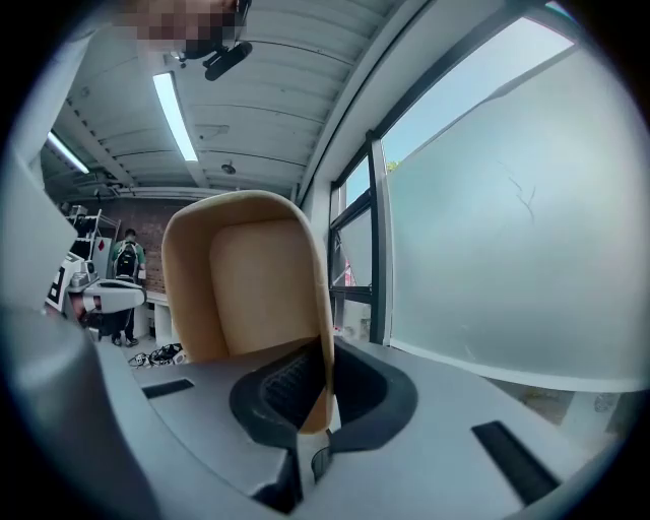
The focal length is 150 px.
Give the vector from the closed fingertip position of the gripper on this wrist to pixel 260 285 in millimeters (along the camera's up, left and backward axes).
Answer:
(31, 56, -22)

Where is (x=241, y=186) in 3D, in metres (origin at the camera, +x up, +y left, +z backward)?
(1.428, 1.695, -2.486)

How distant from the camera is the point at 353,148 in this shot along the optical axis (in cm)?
149.4

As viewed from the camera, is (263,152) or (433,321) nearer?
(433,321)

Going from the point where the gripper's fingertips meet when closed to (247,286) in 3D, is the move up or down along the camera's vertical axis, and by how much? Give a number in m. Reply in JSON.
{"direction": "up", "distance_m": 0.029}

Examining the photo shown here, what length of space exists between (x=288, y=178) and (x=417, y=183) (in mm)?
2229

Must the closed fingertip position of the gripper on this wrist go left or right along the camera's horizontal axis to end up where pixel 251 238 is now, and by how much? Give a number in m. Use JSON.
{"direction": "left", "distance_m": 0.064}

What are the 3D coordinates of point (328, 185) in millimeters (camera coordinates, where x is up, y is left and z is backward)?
(1093, 25, -2053)

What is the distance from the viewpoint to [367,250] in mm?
1408

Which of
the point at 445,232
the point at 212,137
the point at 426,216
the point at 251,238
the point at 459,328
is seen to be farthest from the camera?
the point at 212,137

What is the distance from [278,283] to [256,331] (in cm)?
5.6

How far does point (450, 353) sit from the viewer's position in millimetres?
549

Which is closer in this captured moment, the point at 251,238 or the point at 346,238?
the point at 251,238

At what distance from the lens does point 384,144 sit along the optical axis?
1137 mm

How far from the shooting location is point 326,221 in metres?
1.983

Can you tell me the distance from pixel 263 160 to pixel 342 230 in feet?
5.308

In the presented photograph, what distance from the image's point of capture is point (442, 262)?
0.680 m

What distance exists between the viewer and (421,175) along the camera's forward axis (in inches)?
31.33

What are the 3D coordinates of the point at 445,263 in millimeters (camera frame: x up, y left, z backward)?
(-11, -581, -664)

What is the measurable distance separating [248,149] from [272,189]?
1013 millimetres

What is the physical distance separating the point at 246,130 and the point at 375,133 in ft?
5.011

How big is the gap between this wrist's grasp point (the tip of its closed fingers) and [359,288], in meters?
1.184

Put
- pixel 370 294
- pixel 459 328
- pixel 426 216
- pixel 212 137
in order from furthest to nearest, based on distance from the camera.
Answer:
pixel 212 137 → pixel 370 294 → pixel 426 216 → pixel 459 328

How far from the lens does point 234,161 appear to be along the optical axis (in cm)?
186.3

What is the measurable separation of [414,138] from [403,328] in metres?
1.299

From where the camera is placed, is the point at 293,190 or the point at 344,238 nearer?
the point at 344,238

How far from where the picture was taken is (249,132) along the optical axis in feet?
4.673
